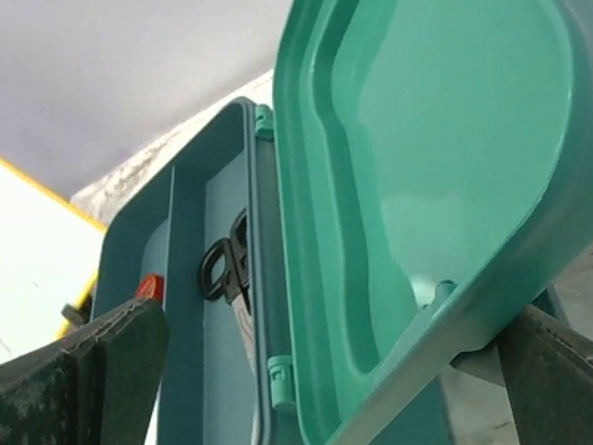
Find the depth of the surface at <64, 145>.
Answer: 847 millimetres
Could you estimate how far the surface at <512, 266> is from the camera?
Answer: 101 millimetres
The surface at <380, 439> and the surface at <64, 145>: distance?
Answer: 732 millimetres
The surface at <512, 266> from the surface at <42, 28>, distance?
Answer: 636 millimetres
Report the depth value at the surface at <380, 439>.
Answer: 242 millimetres
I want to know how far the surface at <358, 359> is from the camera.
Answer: 205 millimetres
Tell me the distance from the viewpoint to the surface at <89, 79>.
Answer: 694 millimetres
